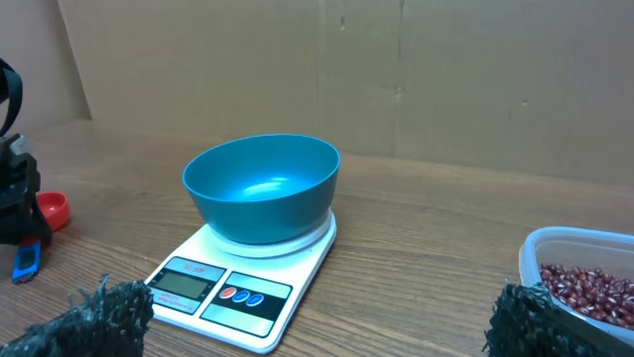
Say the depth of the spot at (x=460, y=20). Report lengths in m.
0.514 m
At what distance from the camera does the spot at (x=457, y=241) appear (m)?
0.411 m
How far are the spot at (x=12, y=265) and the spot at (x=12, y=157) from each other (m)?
0.126 m
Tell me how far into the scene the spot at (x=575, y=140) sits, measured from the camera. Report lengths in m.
0.516 m
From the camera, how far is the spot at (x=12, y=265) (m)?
0.418 m
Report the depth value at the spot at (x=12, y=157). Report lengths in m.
0.402 m
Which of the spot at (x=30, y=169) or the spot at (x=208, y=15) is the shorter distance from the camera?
the spot at (x=30, y=169)
